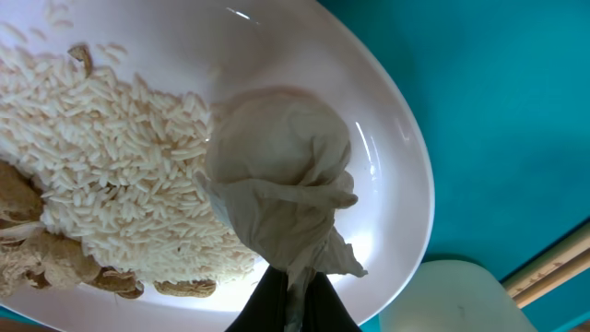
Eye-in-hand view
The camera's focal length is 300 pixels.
Operator: In this picture, the white bowl at column 214, row 47 is left of the gripper or right?
Robot: left
Operator: Does the TCP fall short of the white bowl at column 214, row 47 after 45 mm along its heading?
Robot: no
